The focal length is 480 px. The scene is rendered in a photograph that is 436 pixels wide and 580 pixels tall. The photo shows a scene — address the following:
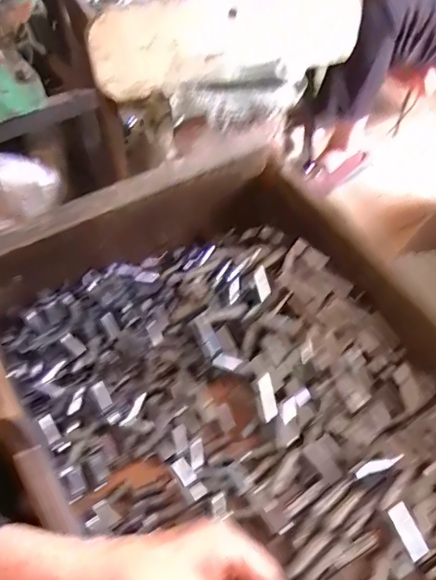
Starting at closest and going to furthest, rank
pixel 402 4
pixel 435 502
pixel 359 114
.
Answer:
1. pixel 435 502
2. pixel 402 4
3. pixel 359 114

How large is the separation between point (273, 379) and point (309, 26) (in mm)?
822

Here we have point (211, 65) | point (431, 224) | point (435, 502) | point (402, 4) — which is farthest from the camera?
point (402, 4)

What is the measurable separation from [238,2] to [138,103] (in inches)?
10.21

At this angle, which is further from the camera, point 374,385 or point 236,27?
point 236,27

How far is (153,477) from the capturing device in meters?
0.386

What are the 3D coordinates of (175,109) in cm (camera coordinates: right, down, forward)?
(-7.8, -33.2, 88.8)

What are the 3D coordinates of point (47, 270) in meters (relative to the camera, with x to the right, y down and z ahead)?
(-0.152, -0.017, 0.428)

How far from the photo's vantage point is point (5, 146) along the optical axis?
87.3 cm

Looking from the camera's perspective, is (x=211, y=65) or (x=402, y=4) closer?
(x=211, y=65)

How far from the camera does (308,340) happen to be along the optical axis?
16.94 inches

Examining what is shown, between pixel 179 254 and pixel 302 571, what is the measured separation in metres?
0.298

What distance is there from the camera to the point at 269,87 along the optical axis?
93.3 cm

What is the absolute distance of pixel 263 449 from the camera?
397 millimetres

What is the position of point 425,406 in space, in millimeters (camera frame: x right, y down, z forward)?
(167, 94, 388)

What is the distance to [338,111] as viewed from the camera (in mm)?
1267

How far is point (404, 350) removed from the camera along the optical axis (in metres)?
0.425

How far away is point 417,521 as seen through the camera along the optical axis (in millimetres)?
361

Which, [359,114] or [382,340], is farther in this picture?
[359,114]

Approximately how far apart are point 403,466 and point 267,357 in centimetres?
13.9

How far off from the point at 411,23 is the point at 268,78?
473 millimetres

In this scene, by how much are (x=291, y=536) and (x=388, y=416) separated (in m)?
0.121

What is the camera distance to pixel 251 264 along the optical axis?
1.534 ft
